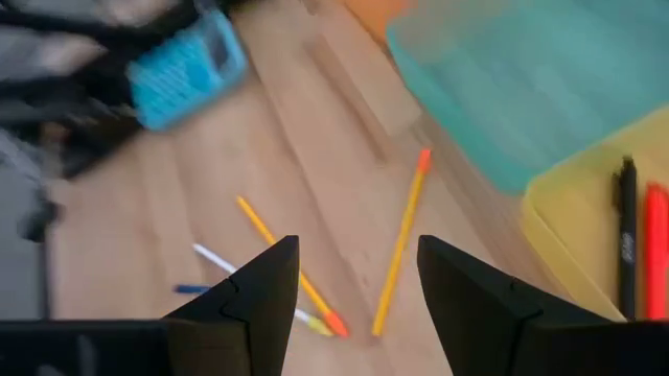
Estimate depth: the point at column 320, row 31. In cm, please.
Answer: about 43.0 cm
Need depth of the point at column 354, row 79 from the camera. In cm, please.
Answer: about 38.5 cm
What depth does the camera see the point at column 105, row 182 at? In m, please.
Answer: about 0.443 m
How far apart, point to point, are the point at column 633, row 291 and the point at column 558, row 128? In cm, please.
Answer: about 14.0 cm
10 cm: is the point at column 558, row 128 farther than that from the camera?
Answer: yes
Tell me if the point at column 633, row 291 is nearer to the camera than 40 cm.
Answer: yes
